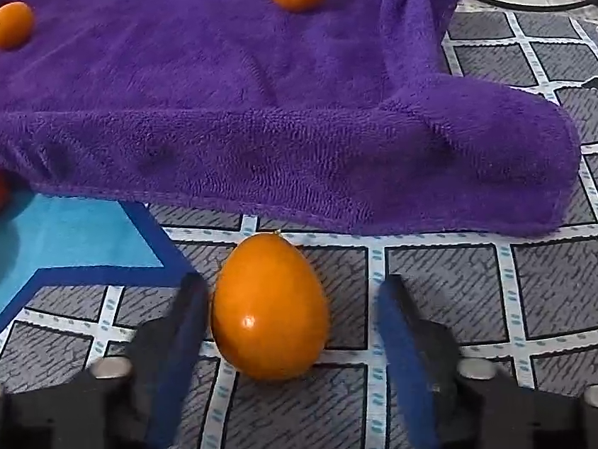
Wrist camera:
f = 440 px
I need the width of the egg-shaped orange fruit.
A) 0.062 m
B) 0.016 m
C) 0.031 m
C)

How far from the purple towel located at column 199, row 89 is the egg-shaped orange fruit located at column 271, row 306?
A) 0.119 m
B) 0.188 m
A)

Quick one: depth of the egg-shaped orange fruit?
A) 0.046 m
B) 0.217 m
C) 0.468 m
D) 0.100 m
D)

